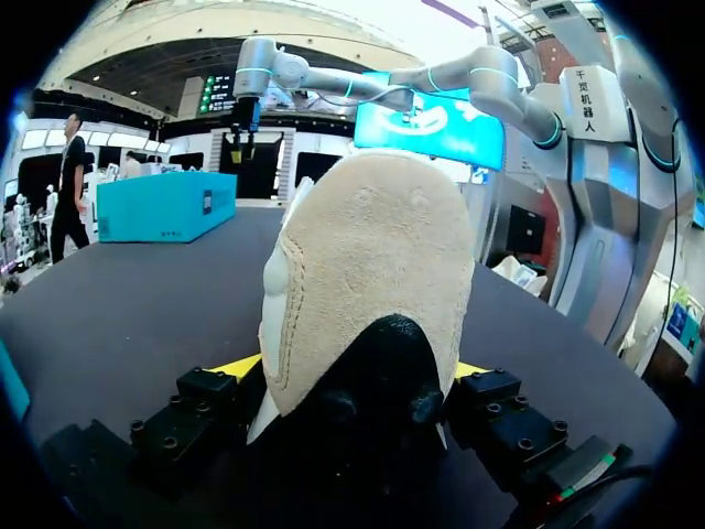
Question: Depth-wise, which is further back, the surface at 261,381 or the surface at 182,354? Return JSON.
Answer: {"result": "surface at 182,354"}

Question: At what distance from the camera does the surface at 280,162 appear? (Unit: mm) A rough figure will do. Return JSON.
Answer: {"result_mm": 5529}

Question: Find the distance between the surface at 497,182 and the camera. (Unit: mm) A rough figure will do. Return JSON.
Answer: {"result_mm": 1491}

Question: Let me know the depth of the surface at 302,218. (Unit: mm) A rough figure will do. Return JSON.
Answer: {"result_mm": 62}

